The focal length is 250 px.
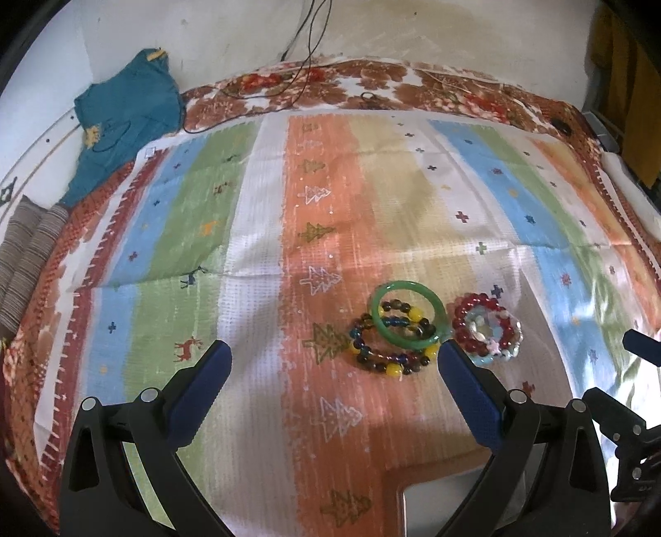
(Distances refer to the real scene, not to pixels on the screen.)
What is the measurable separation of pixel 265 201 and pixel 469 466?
375 mm

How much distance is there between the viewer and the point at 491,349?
189mm

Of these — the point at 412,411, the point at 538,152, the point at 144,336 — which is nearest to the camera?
the point at 412,411

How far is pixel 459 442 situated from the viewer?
16.4 cm

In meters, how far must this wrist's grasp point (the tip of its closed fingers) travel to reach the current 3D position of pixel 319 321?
0.10

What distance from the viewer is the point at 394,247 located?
0.27 meters

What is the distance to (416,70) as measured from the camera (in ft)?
1.91

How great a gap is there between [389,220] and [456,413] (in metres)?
0.22

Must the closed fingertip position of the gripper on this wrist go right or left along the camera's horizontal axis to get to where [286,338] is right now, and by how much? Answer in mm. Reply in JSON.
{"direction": "left", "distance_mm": 43}

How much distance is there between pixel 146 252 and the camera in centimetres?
28.1

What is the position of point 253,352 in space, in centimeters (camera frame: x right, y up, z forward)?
(-7.2, -7.1, 21.1)

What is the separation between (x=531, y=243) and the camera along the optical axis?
276 mm

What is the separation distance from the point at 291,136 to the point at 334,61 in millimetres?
459

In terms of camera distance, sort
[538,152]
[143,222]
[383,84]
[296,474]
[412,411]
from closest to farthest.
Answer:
1. [296,474]
2. [412,411]
3. [143,222]
4. [538,152]
5. [383,84]

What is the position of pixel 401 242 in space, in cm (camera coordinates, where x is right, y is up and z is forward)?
(7.5, 3.4, 27.7)

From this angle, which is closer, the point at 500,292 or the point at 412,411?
the point at 412,411

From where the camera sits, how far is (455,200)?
31.7 centimetres

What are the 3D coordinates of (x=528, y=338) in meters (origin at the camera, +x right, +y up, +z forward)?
(0.206, -0.071, 0.206)

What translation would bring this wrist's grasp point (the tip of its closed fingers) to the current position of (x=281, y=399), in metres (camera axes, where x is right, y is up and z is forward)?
(-0.044, -0.070, 0.057)

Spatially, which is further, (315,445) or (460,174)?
(460,174)

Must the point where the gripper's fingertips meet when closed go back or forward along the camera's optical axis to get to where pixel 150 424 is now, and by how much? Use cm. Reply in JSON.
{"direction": "back", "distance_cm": 8.0}

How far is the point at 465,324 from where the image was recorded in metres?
0.21

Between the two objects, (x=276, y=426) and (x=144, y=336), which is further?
(x=144, y=336)

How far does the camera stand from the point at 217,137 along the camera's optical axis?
1.451ft

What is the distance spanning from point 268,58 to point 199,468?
3.213 ft

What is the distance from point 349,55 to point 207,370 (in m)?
0.91

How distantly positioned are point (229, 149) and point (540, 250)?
21.11 inches
